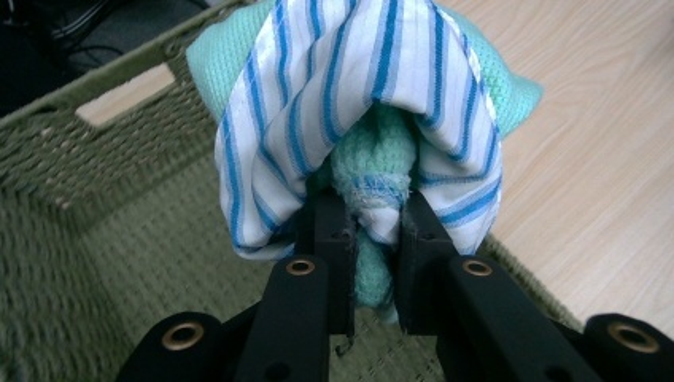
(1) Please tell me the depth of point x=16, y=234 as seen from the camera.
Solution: 26.0 cm
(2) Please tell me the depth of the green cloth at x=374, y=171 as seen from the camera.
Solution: 9.1 cm
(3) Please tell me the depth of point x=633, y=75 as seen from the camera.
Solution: 37.4 cm
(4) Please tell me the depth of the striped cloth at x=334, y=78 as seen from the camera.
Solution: 7.6 cm
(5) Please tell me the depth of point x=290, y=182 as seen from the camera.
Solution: 9.0 cm
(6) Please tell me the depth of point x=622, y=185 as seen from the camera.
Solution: 32.6 cm
